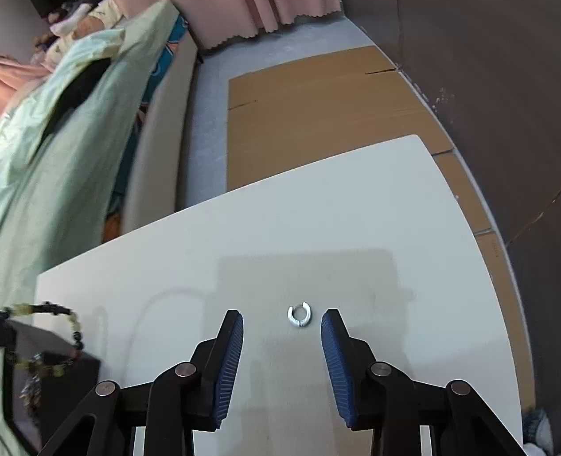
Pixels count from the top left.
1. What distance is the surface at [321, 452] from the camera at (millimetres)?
About 111 mm.
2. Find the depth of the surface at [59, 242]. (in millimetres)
Estimated at 306 mm.
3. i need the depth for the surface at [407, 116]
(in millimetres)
Its depth is about 744 mm.
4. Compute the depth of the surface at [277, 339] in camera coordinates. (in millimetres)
Depth: 147 mm.
